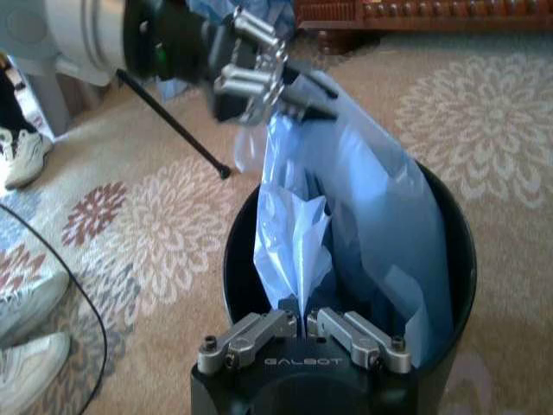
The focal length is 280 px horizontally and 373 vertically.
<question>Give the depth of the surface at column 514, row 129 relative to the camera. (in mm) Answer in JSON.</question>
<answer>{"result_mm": 610}</answer>
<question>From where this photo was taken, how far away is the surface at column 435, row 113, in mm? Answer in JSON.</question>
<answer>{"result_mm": 707}</answer>
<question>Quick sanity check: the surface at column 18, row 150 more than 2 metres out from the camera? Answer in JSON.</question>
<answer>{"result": false}</answer>
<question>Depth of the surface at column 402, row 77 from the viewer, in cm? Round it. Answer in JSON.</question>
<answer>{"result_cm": 83}</answer>
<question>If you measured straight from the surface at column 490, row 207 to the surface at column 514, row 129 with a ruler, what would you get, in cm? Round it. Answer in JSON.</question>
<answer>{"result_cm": 19}</answer>
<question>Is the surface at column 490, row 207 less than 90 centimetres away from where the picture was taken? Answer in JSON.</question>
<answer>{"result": true}</answer>
